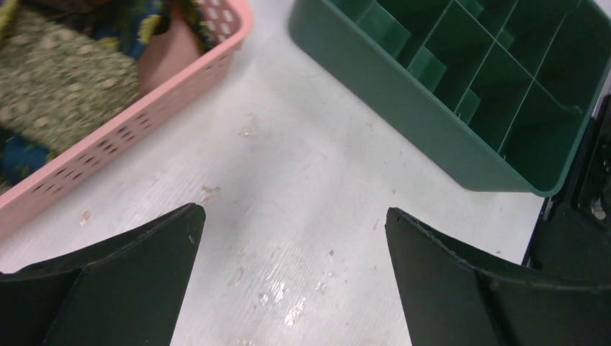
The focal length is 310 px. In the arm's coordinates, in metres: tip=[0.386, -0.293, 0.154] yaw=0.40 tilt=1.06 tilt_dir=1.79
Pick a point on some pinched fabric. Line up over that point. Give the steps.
Pinched fabric: at (68, 81)
Going straight down, the gripper lands at: (251, 217)
Error right in the image ≈ -0.133 m
Error up in the image ≈ 0.087 m
Image right, in the arm's axes = (cos(yaw), sin(yaw)) = (cos(0.40), sin(0.40)) = (0.921, 0.389)
Image up, in the arm's axes = (-sin(yaw), cos(yaw)) = (-0.389, 0.921)
Move = error right * image right + error up * image up = -0.133 * (0.921, 0.389) + 0.087 * (-0.389, 0.921) = (-0.156, 0.028) m
Target = tip + move = (0.386, -0.293) + (-0.156, 0.028) = (0.230, -0.265) m
Length of the move = sqrt((-0.156)^2 + 0.028^2) = 0.158 m
Lined up before the move (within 0.02 m)? 0.158 >= 0.02, so no
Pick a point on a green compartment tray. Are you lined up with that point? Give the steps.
Green compartment tray: at (491, 104)
Going straight down, the gripper lands at: (251, 217)
Error right in the image ≈ 0.265 m
Error up in the image ≈ 0.132 m
Image right, in the arm's axes = (cos(yaw), sin(yaw)) = (cos(0.40), sin(0.40)) = (0.921, 0.389)
Image up, in the arm's axes = (-sin(yaw), cos(yaw)) = (-0.389, 0.921)
Move = error right * image right + error up * image up = 0.265 * (0.921, 0.389) + 0.132 * (-0.389, 0.921) = (0.193, 0.225) m
Target = tip + move = (0.386, -0.293) + (0.193, 0.225) = (0.579, -0.068) m
Length of the move = sqrt(0.193^2 + 0.225^2) = 0.296 m
Lined up (within 0.02 m)? 0.296 >= 0.02, so no
